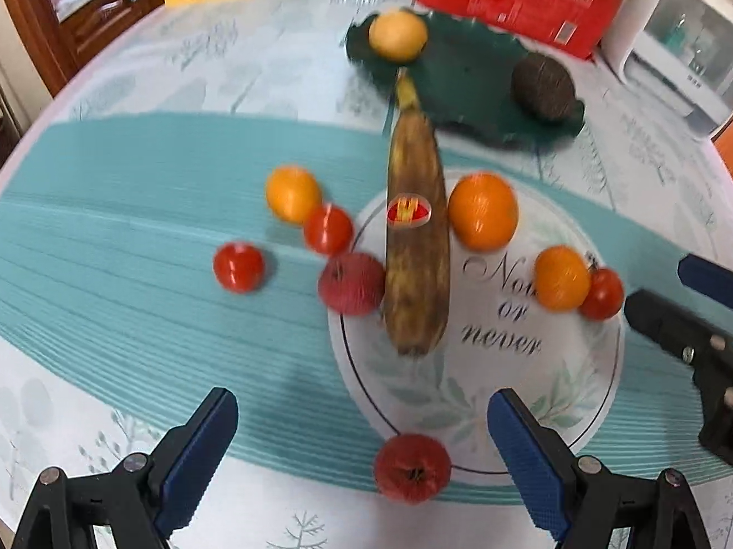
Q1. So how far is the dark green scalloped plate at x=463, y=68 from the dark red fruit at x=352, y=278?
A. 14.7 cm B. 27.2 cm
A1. B

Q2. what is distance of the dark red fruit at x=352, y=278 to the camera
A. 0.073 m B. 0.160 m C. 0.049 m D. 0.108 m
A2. B

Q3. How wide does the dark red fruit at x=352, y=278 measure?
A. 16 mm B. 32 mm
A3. B

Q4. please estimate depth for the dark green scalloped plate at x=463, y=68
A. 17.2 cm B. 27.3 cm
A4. B

